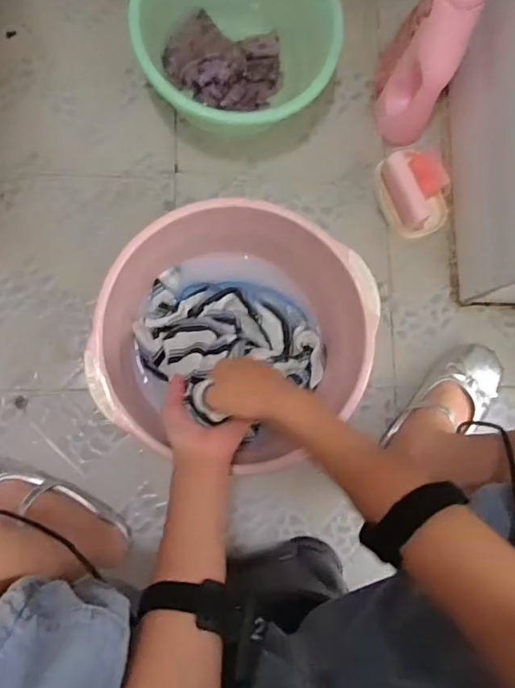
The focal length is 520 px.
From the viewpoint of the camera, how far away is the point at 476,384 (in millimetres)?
708

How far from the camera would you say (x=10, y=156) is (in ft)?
2.282

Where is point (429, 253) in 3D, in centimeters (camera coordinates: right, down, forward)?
(24.6, -13.0, 77.1)

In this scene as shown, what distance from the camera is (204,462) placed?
47.8 centimetres

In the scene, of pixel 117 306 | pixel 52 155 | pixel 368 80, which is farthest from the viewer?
pixel 368 80

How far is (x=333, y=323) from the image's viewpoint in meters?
0.678

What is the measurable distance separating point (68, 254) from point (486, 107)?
22.78 inches

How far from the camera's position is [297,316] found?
0.702 meters

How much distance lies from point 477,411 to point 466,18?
47.5 cm

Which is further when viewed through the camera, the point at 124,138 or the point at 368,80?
the point at 368,80

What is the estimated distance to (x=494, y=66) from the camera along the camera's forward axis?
673mm

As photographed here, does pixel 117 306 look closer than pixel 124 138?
Yes

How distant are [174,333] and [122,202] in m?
0.214

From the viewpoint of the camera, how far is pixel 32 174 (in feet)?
2.297

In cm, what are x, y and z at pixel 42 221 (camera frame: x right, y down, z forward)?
(-29.4, -16.7, 70.1)

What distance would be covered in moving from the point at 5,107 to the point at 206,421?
538 mm

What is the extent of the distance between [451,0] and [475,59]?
0.403 ft

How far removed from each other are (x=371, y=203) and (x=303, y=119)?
157 mm

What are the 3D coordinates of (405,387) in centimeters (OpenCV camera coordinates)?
(20.8, 6.2, 75.1)

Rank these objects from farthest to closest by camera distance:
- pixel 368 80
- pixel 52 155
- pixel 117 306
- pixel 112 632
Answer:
1. pixel 368 80
2. pixel 52 155
3. pixel 117 306
4. pixel 112 632

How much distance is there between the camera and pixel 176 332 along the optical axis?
64.0 cm

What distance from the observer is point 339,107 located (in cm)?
79.3

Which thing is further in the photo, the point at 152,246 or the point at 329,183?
the point at 329,183
